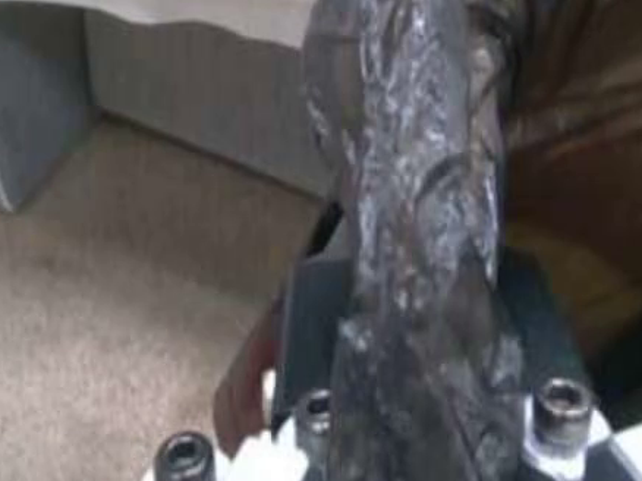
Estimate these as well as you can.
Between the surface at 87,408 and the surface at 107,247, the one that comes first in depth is the surface at 87,408.
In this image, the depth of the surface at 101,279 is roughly 67 cm.
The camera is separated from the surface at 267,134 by 68 cm.
